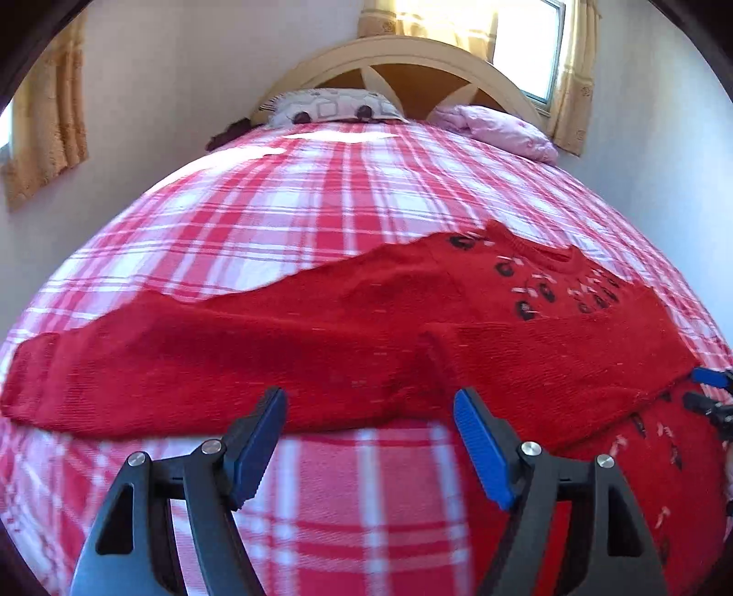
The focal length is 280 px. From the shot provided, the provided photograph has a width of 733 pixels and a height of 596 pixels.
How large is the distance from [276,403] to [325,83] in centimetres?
171.2

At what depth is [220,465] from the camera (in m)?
0.06

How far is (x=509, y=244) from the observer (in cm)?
29.0

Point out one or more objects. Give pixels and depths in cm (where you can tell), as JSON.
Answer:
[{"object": "bed", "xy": [284, 206], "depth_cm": 32.7}, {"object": "headboard", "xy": [403, 55]}]

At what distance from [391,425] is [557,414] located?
108 millimetres

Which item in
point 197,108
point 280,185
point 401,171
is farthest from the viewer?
point 197,108

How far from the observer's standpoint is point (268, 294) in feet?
0.69

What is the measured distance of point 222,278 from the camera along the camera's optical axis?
0.22 m

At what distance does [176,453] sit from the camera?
0.381 feet

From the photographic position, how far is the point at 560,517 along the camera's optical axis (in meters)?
0.10

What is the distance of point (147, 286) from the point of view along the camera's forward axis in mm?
203

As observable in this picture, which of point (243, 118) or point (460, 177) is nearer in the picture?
point (460, 177)

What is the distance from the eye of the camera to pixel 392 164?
51.4 cm

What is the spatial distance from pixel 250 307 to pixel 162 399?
0.308 ft

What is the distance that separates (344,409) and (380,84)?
167.7cm

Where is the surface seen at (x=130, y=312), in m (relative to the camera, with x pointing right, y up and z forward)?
(-0.190, 0.003, 0.166)

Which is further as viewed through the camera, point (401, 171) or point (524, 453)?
point (401, 171)

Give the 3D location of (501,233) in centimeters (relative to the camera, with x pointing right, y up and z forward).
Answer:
(15.6, 9.8, 29.8)
